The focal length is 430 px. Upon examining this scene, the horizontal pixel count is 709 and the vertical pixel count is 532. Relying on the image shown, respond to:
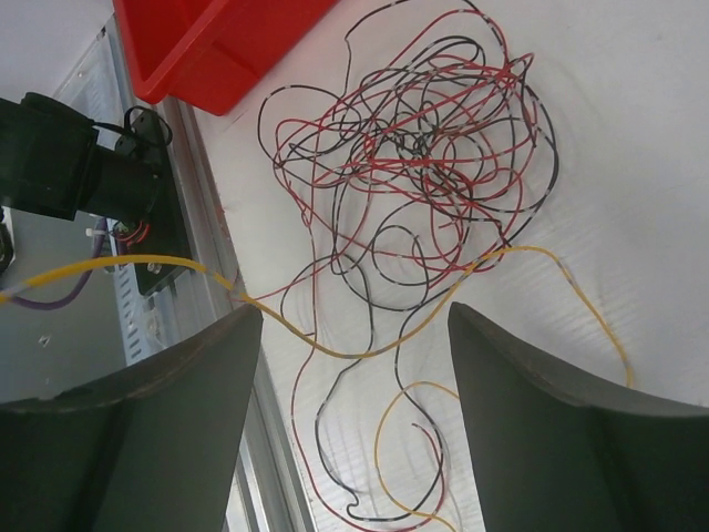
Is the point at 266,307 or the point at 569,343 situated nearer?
the point at 569,343

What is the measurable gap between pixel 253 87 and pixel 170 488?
0.366 m

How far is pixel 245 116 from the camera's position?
38.0cm

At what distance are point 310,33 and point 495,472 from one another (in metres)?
0.356

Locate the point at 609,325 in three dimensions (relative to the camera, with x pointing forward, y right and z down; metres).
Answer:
(0.207, 0.123, 0.026)

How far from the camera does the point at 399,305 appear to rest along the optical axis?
269 mm

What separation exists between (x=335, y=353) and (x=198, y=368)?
19.2cm

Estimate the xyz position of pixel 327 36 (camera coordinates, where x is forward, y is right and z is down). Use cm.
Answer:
(34.3, -2.3, -18.8)

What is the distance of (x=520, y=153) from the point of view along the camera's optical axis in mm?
244

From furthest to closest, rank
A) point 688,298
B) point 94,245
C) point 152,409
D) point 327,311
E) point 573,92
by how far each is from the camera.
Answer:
point 94,245, point 327,311, point 573,92, point 688,298, point 152,409

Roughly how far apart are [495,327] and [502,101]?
0.599ft

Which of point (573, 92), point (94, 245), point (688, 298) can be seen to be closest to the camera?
point (688, 298)

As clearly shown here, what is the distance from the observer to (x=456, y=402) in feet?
0.786

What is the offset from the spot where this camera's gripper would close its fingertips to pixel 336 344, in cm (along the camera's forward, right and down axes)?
(14.0, -1.2, 3.1)

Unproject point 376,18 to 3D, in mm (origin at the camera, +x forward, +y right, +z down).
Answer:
(319, 15, -188)

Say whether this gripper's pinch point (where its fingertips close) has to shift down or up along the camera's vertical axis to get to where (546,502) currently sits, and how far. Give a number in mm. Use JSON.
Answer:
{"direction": "down", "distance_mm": 24}

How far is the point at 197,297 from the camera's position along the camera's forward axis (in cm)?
37.2

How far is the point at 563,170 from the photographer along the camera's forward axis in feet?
0.757

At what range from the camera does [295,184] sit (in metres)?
0.334

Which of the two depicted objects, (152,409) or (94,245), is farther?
(94,245)

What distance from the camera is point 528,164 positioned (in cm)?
24.1

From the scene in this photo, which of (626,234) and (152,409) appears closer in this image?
(152,409)

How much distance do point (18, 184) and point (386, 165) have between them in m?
0.264

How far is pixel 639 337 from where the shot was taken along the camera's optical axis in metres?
0.200

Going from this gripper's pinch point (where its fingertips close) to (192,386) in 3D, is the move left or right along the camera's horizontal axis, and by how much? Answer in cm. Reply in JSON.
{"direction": "left", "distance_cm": 3.4}

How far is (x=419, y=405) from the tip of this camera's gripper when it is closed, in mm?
124
